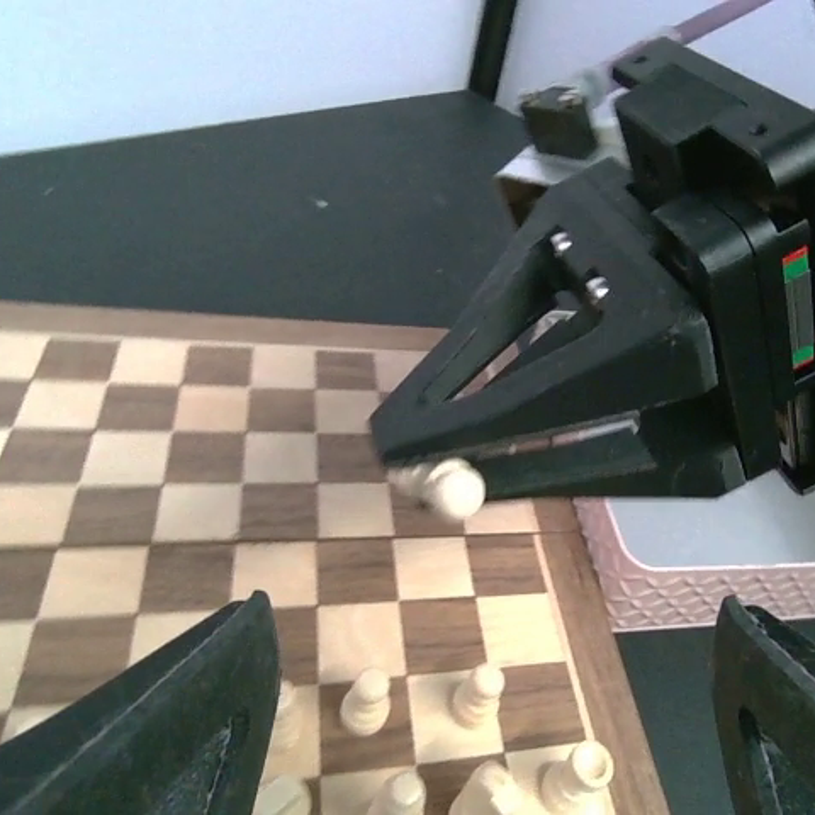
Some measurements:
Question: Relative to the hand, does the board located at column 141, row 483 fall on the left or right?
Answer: The board located at column 141, row 483? left.

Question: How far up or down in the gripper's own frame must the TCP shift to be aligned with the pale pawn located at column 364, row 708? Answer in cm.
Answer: It's 10.4 cm down.

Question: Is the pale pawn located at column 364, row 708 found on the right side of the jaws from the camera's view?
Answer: No

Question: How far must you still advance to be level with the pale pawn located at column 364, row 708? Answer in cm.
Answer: Approx. 7.6 cm.

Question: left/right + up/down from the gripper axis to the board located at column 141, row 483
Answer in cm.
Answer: Move the gripper 14.4 cm left and 6.8 cm down.

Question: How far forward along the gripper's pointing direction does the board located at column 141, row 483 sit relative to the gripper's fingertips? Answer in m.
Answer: Still 0.152 m.

